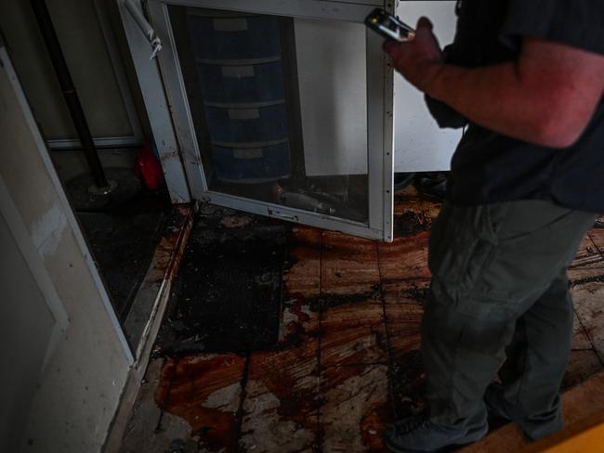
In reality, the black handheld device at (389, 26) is 0.06 m wide.
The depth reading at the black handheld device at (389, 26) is 1.95 m.
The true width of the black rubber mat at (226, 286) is 0.43 m.
